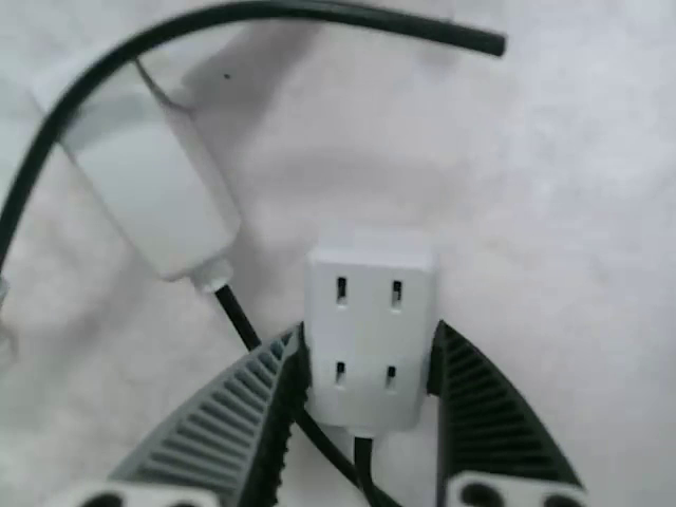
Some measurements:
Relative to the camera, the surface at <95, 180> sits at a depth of 10.4 cm.
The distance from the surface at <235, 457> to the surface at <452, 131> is 8.1 cm.
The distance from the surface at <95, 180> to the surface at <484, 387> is 9.4 cm.
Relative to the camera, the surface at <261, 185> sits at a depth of 11.5 cm.
